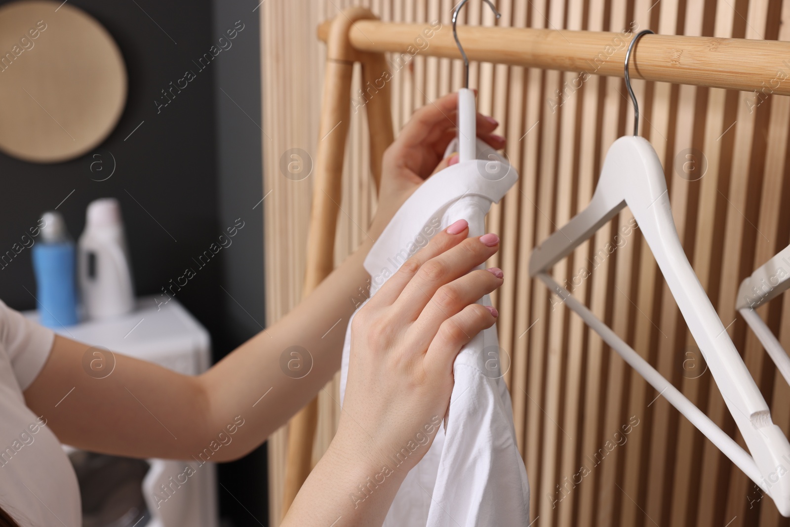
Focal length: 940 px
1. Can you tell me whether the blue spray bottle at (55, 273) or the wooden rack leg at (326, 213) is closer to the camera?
the wooden rack leg
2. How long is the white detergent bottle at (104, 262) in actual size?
25 centimeters
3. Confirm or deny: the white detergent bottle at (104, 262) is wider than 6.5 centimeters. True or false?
true
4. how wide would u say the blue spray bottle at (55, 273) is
8 centimeters
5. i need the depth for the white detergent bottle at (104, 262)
197 centimeters
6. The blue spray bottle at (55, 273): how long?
24 centimeters
